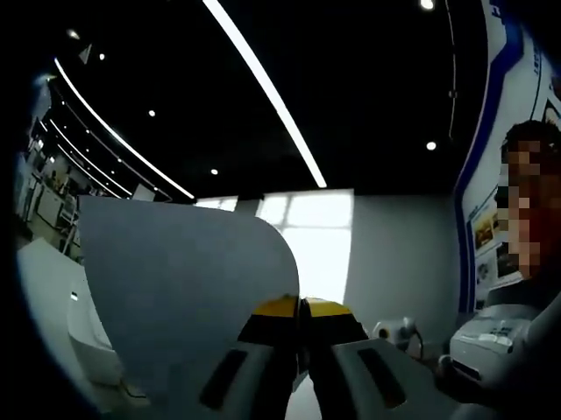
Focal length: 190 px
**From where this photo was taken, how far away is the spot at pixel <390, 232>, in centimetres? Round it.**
238

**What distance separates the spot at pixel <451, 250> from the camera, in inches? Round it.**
73

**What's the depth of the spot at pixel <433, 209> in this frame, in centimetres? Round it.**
225

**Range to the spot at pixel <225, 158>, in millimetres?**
2987

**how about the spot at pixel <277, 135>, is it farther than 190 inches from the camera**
No.

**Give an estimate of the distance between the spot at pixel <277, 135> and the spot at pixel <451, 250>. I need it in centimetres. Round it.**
295

